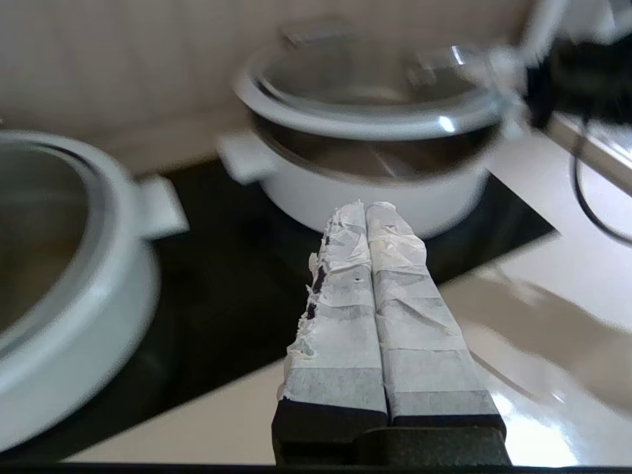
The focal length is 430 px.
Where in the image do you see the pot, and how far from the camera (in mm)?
(303, 197), 501 mm

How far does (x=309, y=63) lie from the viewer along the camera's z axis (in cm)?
63.9

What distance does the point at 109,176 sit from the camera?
45.9 centimetres

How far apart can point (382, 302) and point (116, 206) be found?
0.40m

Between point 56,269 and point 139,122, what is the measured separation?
0.28m

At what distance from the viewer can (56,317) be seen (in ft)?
1.13

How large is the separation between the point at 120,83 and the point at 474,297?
55.1 cm

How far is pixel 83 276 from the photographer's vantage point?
1.214ft

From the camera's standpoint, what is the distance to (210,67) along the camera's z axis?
648mm

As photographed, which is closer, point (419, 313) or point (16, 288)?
point (419, 313)

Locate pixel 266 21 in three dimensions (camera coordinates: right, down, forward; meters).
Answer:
(-0.074, -0.323, 0.647)

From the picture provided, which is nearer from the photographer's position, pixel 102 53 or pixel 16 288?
pixel 16 288

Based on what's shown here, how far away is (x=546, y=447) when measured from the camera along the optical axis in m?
0.38

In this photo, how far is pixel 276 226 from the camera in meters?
0.57

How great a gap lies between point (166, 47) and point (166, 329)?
39.3 centimetres

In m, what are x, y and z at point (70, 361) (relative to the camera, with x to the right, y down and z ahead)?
(-0.211, 0.107, 0.371)

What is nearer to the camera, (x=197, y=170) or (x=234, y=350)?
(x=234, y=350)

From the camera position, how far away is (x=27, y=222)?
479 millimetres
